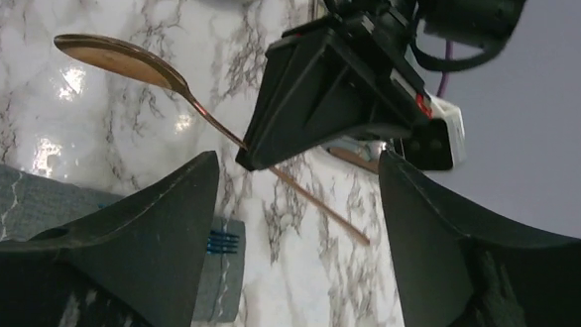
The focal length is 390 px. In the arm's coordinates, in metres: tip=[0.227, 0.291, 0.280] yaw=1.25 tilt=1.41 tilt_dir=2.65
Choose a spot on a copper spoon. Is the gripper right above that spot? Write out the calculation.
Copper spoon: pixel (117, 56)
Spot straight below the gripper: (65, 236)
Offset right in the picture: about -0.058 m (measured in the arm's xy plane; from this camera angle, the point appears right of the landing spot)
Offset up in the picture: about 0.040 m
Picture right, in the arm's axes = (cos(yaw), sin(yaw)) = (cos(1.25), sin(1.25)) = (0.315, 0.949)
Picture up, in the arm's axes = (-sin(yaw), cos(yaw)) = (-0.949, 0.315)
Move = offset right * picture right + offset up * picture up = -0.058 * (0.315, 0.949) + 0.040 * (-0.949, 0.315) = (-0.056, -0.042) m
Goal = tip + move = (0.227, 0.291) + (-0.056, -0.042) = (0.171, 0.249) m
Distance to move = sqrt((-0.056)^2 + (-0.042)^2) = 0.070 m
Lined up (within 0.02 m)? 0.070 >= 0.02, so no
